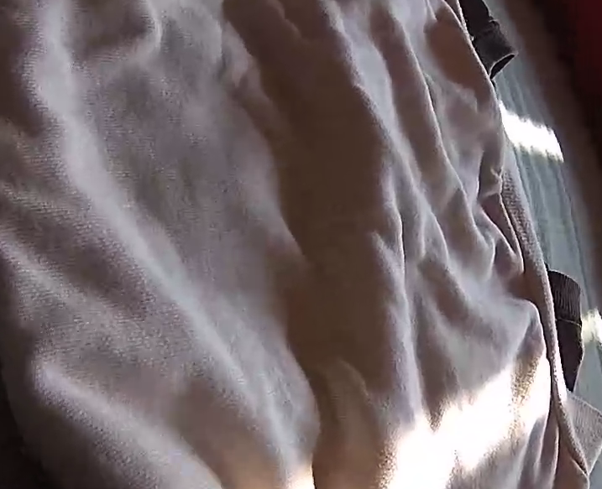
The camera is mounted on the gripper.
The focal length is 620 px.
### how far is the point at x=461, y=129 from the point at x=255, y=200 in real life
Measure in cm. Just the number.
12

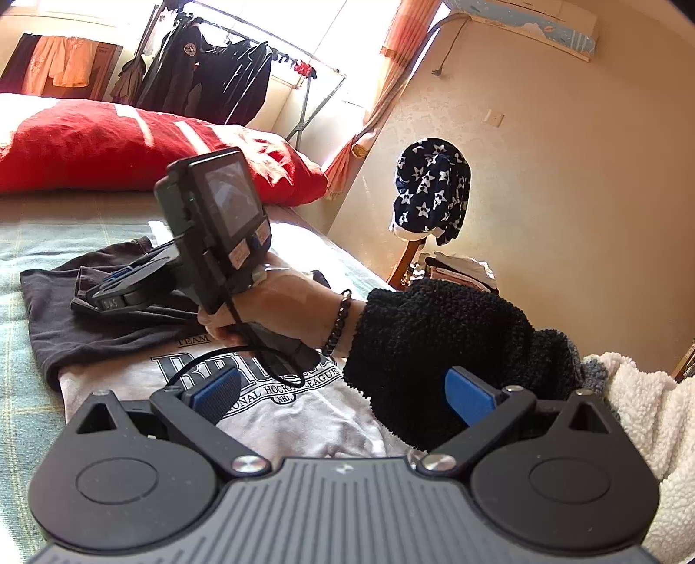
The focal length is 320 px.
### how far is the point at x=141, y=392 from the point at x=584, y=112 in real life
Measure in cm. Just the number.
192

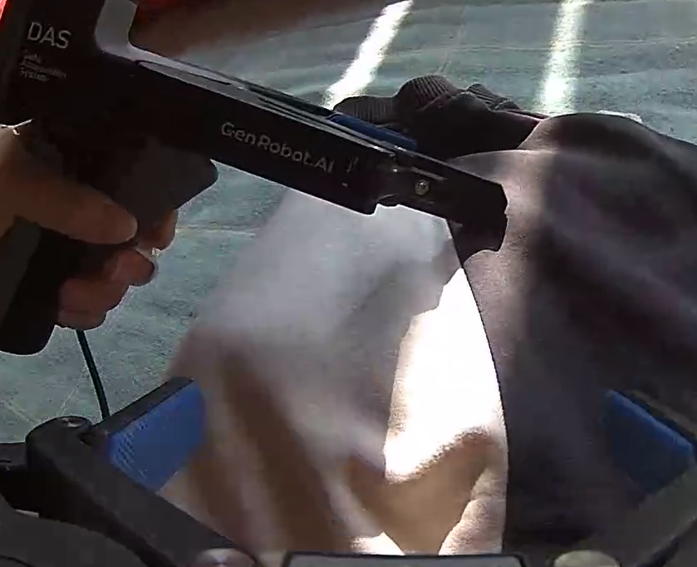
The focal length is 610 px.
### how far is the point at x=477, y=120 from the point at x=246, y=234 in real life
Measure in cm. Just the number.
14

